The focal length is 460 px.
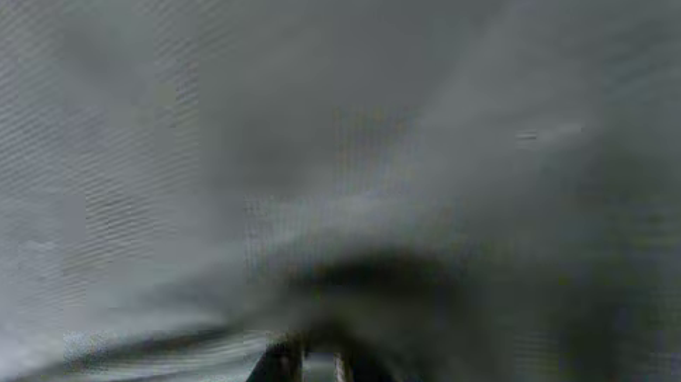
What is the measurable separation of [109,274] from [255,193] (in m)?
0.046

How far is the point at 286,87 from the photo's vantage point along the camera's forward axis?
0.075 m

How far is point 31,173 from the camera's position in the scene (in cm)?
9.1

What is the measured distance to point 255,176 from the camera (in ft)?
0.279

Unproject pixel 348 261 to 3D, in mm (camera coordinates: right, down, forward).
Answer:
(2, 14, 94)

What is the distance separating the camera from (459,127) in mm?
77

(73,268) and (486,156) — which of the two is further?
(73,268)

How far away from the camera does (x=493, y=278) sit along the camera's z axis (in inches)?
3.64

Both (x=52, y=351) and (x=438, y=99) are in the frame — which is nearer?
(x=438, y=99)

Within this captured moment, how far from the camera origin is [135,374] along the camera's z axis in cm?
12.3

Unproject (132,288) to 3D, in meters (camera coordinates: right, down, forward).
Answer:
(-0.049, 0.023, 0.106)

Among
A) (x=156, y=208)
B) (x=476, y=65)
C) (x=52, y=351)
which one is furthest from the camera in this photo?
(x=52, y=351)

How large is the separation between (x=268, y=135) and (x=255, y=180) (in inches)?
0.39

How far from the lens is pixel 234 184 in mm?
87

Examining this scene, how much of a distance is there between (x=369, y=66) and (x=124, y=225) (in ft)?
0.202

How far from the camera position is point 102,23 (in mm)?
72

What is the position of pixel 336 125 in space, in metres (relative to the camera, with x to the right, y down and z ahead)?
(-0.001, -0.011, 0.078)

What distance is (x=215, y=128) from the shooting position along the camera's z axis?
0.081 metres

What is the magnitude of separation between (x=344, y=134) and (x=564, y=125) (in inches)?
1.43

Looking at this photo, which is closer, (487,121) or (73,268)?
(487,121)

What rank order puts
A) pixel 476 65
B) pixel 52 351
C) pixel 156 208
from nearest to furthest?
1. pixel 476 65
2. pixel 156 208
3. pixel 52 351

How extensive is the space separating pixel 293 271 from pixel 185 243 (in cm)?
2.4

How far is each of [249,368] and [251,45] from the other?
0.082m
